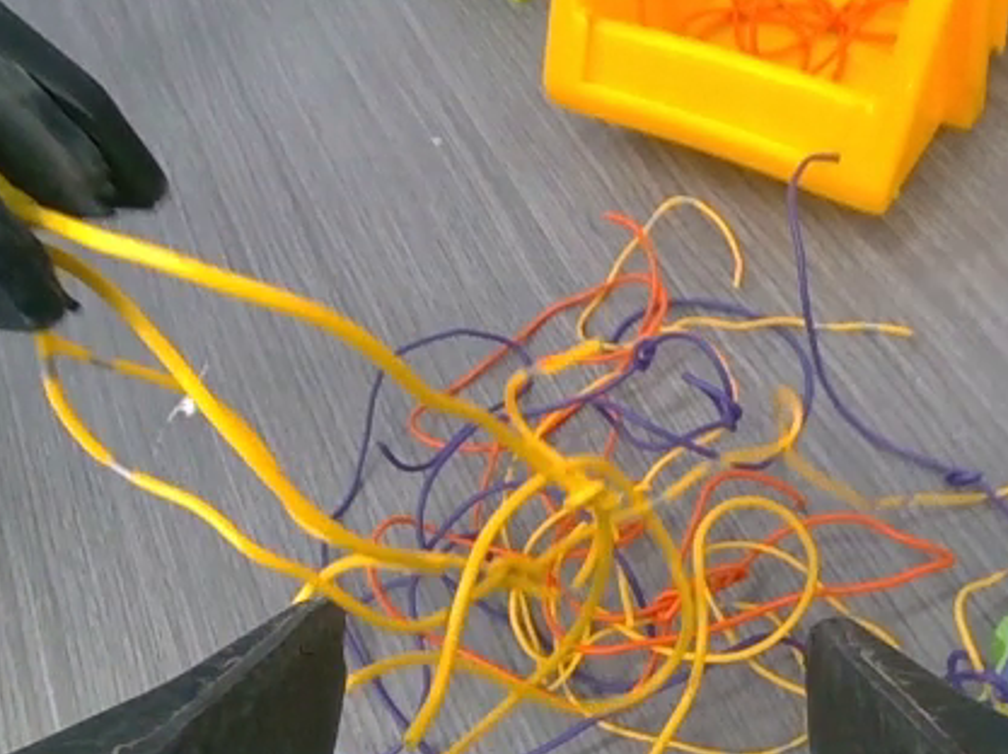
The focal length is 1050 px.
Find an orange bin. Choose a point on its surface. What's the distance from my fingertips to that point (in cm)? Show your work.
Where the fingertips would meet: at (569, 631), depth ≈ 14.9 cm
Orange bin: at (852, 1), depth ≈ 34.6 cm
Ahead = object depth - fingertip depth = 34.6 - 14.9 = 19.7 cm
Right of the fingertips ≈ 9.0 cm
Down from the fingertips ≈ -18.7 cm
Straight-line distance = √(ahead² + right² + down²) = √(19.7² + 9.0² + (-18.7)²) = 28.6 cm
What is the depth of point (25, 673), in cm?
32.5
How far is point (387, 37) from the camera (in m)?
0.407
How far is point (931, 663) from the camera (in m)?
0.257
